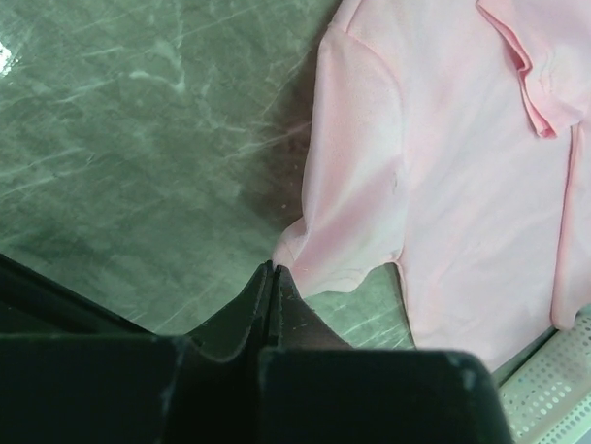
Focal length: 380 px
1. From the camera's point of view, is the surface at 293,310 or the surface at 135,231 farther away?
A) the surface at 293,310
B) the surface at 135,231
B
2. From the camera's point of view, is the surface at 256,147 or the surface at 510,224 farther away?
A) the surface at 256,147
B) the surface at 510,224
B
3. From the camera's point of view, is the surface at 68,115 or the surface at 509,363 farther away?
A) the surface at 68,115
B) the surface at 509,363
B
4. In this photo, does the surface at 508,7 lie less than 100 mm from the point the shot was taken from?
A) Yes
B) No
B
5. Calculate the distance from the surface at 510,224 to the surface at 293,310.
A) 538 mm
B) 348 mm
B
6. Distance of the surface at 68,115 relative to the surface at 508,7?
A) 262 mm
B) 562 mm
A
